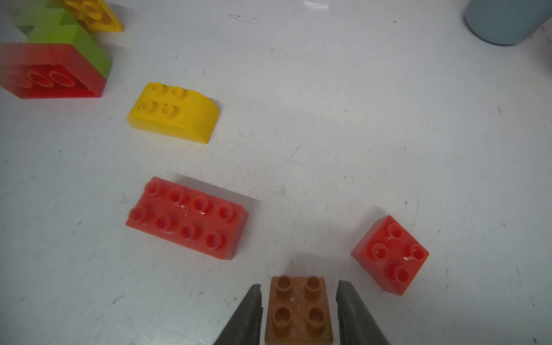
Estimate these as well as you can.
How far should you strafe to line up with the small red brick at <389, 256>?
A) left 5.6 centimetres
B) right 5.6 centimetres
B
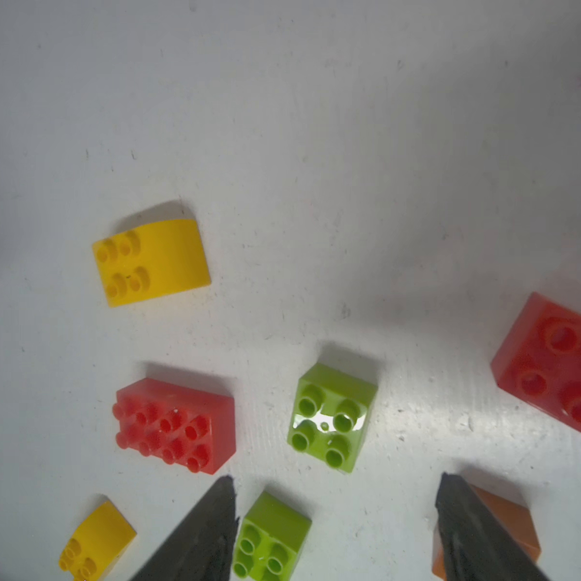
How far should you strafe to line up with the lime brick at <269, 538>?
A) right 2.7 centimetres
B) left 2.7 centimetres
B
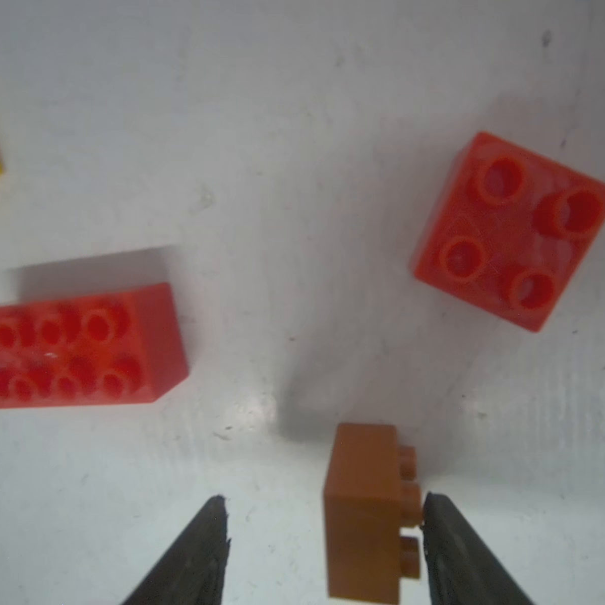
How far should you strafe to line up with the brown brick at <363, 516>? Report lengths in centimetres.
Right 1.0 centimetres.
